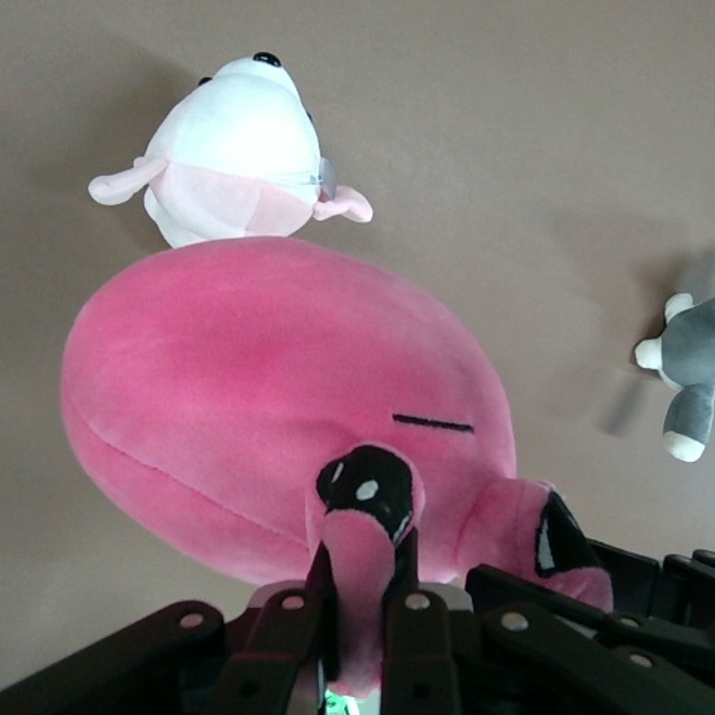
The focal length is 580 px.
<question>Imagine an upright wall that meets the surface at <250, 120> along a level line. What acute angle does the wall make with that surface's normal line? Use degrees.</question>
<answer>21</answer>
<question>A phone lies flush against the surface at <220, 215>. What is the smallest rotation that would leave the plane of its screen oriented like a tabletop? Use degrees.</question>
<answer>28</answer>
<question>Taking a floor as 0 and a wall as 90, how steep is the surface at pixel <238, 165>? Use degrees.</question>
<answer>10</answer>
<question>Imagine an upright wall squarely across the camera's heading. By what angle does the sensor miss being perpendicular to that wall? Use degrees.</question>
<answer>29</answer>
